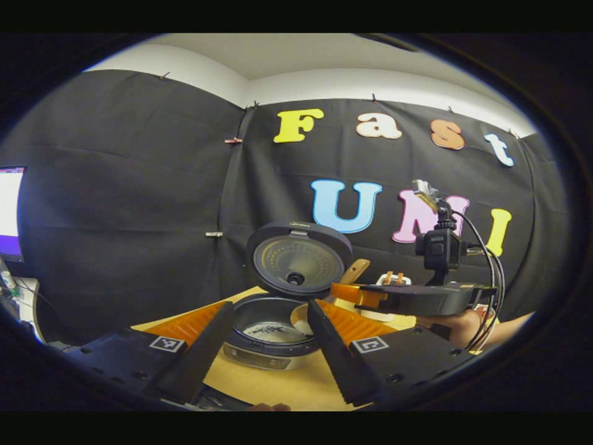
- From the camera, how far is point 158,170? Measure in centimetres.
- Roughly 82.3 centimetres.
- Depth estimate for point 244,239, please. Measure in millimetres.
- I'd estimate 1246 millimetres.
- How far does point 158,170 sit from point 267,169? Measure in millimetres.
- Around 647 millimetres.
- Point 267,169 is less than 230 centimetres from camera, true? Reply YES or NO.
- YES
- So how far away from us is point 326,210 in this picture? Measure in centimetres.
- It's 101.6 centimetres away.
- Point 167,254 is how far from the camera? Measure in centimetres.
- The camera is 94.6 centimetres from point 167,254.
